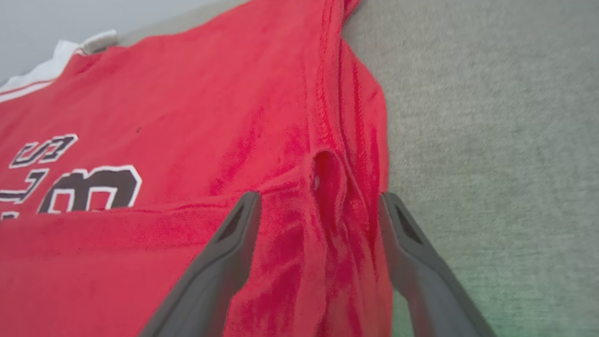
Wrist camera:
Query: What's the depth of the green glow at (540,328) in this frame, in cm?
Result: 9.7
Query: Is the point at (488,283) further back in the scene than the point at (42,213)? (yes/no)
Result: no
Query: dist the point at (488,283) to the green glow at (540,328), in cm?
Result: 1.9
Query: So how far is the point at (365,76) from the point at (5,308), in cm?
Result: 22.7
